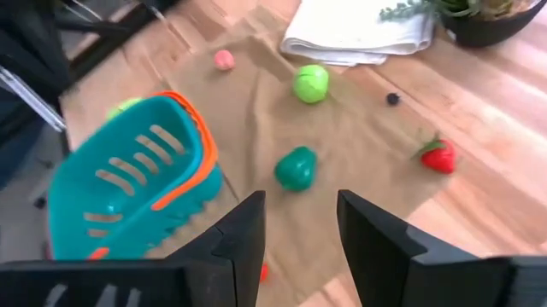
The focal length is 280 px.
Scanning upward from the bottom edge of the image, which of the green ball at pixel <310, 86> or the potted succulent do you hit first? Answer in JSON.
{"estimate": "the green ball"}
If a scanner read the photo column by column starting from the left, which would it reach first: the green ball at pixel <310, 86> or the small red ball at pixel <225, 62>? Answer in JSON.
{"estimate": "the small red ball"}
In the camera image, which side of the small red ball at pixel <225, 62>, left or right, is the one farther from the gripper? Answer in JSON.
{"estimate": "left"}
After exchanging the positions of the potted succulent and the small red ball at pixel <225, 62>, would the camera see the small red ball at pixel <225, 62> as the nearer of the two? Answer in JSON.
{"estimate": "yes"}
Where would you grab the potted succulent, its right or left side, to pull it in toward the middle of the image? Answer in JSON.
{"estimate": "left"}
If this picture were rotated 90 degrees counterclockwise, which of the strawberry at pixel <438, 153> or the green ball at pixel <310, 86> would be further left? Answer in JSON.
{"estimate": "the green ball"}
